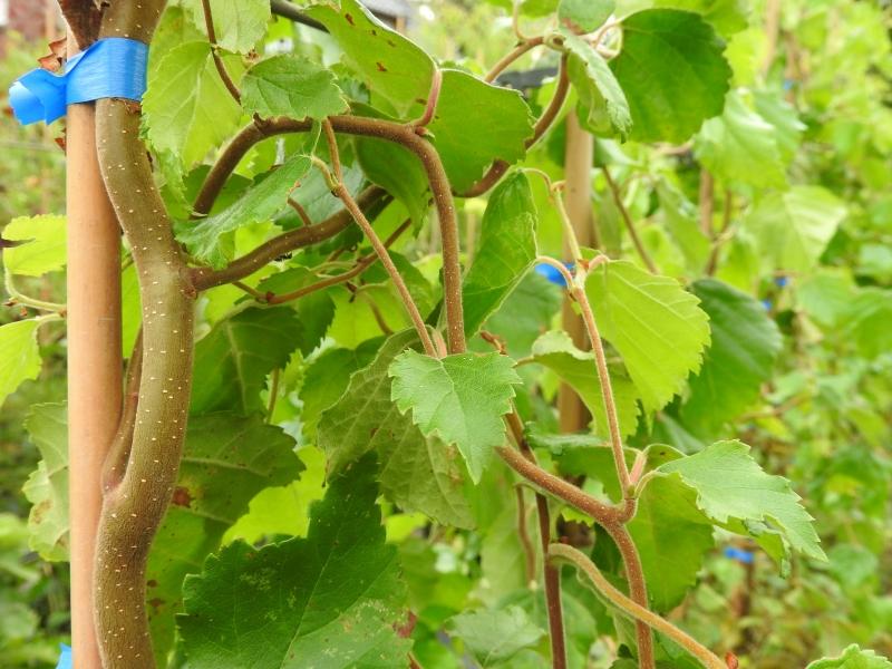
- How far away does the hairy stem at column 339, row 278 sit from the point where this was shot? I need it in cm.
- 41.3 centimetres or so.
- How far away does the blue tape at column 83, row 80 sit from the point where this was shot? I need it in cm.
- 35.2 centimetres or so.
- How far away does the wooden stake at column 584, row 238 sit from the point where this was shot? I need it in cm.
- 57.8 centimetres or so.
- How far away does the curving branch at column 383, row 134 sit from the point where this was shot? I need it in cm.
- 36.9 centimetres or so.
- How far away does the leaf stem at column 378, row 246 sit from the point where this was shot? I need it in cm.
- 36.3 centimetres or so.
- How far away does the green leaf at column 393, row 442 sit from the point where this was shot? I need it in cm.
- 39.0 centimetres or so.
